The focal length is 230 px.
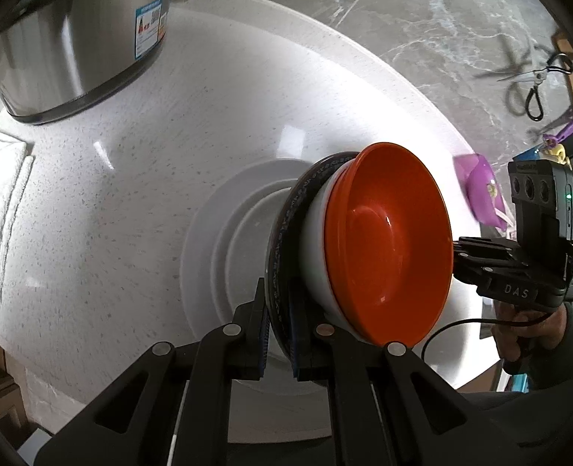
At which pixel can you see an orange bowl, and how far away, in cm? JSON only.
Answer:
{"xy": [391, 244], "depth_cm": 16.7}

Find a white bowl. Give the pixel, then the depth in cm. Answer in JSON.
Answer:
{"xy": [315, 255], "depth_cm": 10.1}

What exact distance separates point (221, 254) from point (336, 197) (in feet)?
0.401

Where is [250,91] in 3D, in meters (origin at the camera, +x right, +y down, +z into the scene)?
(-0.043, -0.175, 0.240)

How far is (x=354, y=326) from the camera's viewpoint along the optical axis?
0.095 metres

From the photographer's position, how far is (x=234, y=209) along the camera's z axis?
0.198 m

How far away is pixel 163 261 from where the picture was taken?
163 mm

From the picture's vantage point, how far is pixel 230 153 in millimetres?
210

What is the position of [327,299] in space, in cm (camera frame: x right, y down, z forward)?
(1.8, 3.0, 9.8)

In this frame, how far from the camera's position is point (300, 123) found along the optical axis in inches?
10.27

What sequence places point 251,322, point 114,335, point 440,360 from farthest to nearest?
point 440,360
point 114,335
point 251,322

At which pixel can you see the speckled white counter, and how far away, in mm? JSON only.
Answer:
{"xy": [138, 166], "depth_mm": 168}

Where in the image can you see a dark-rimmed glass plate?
(283, 248)

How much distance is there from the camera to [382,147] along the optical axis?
0.404 ft

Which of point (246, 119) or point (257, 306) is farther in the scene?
point (246, 119)

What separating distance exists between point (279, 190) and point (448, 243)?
6.41 inches

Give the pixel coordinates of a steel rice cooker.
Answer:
[72, 43]

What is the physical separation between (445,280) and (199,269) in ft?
0.653

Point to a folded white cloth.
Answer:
(5, 181)

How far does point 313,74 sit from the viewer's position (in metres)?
0.306

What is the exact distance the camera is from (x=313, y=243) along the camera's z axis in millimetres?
103

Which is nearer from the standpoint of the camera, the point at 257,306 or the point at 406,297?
the point at 257,306

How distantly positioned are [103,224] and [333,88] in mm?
369
